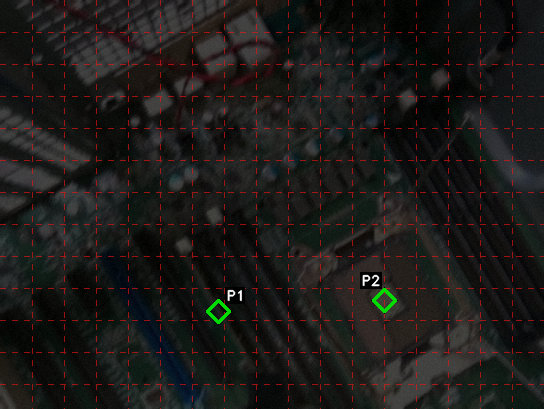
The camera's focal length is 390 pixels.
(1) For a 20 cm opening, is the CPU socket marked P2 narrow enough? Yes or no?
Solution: yes
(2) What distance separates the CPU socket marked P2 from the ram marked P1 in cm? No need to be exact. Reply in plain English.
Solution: I'd say 9 cm.
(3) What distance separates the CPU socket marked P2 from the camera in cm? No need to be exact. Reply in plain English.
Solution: I'd say 21 cm.
